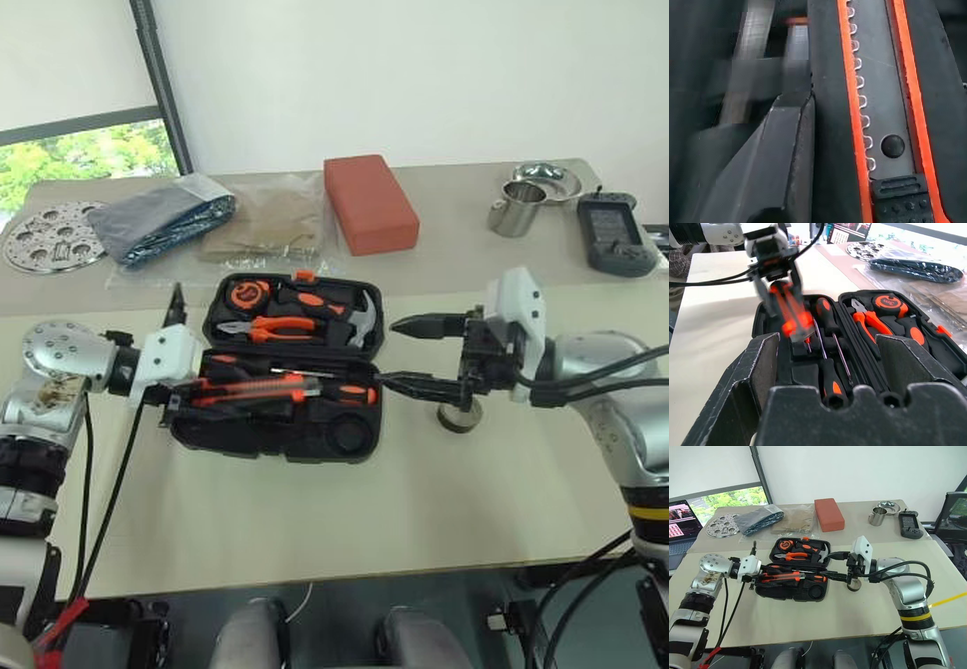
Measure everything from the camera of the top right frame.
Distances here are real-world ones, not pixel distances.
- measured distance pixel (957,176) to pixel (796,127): 3.3 cm
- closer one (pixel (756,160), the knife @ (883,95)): Pixel (756,160)
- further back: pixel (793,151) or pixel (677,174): Pixel (677,174)
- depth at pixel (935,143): 7.9 cm
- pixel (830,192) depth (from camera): 7.7 cm
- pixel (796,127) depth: 7.2 cm
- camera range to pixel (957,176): 7.6 cm
